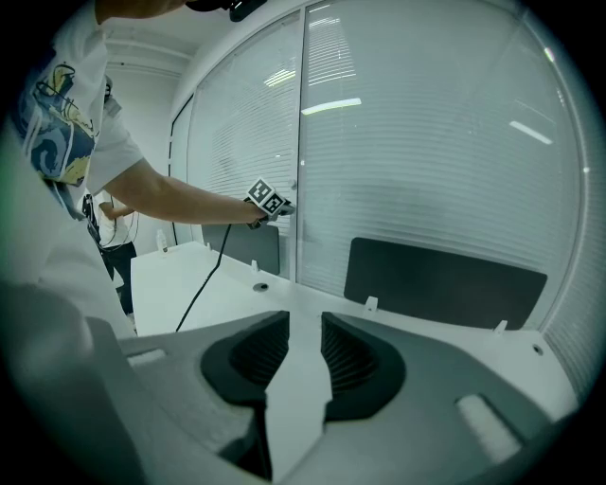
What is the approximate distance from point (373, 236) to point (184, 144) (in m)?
1.876

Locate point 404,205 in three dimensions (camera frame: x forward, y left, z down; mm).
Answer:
(376, -305, -111)

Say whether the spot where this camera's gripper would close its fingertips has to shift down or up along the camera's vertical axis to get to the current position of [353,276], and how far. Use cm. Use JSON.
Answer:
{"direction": "down", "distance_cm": 6.4}

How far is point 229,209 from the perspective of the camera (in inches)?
12.83

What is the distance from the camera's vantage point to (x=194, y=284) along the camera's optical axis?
21.77 inches

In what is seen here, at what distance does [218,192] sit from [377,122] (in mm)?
930

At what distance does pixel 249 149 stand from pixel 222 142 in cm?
31.0

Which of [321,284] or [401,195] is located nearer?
[401,195]

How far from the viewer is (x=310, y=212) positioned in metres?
0.539

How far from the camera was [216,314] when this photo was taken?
412 millimetres

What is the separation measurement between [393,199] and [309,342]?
1.584 feet

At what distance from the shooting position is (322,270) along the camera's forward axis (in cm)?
56.1

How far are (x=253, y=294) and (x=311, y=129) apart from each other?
2.232ft

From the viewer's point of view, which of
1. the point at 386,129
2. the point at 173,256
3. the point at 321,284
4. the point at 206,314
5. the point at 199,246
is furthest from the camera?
the point at 199,246

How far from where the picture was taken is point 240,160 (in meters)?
0.671

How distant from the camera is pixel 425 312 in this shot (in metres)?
0.357

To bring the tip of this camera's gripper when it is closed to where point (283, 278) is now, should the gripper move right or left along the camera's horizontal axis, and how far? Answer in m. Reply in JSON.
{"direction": "left", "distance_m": 0.089}

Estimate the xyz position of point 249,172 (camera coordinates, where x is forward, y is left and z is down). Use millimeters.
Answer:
(656, 275, -347)

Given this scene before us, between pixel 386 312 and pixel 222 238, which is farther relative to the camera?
pixel 222 238

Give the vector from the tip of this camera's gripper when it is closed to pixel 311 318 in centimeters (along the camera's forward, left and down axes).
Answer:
(31.9, -3.2, 19.4)

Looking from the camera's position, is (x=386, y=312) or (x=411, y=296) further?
(x=386, y=312)

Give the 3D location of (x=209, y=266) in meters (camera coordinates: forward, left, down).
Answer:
(0.722, 0.535, 0.142)

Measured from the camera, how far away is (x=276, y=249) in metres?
0.623

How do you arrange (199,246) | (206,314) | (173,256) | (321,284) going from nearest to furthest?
(206,314), (321,284), (173,256), (199,246)

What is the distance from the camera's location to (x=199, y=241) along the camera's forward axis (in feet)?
3.724

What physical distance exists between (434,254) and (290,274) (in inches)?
21.43

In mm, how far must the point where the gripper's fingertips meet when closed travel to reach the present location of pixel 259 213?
345
